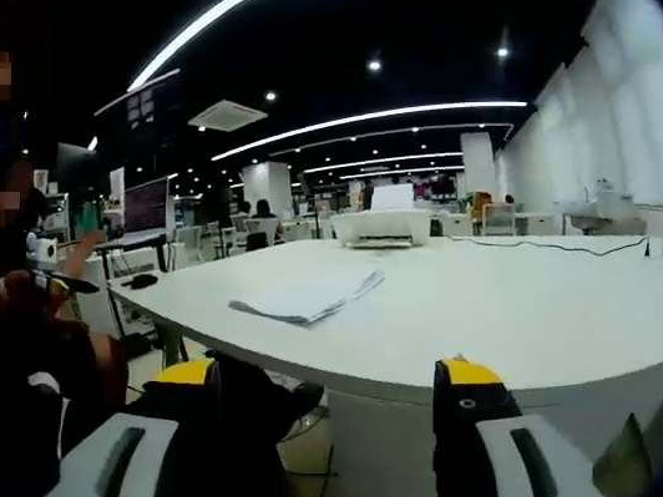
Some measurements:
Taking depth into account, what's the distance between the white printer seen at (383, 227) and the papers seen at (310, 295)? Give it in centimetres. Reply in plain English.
66.9 cm
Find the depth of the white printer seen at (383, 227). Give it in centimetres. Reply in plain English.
Roughly 110.1 cm.
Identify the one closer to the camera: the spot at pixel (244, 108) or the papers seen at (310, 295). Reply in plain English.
Looks like the papers seen at (310, 295).
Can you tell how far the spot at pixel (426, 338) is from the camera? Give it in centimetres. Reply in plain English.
Close to 29.9 cm.
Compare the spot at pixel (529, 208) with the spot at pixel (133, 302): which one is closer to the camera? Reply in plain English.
The spot at pixel (133, 302), I think.
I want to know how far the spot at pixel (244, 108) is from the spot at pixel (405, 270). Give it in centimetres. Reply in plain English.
It's about 348.7 cm.
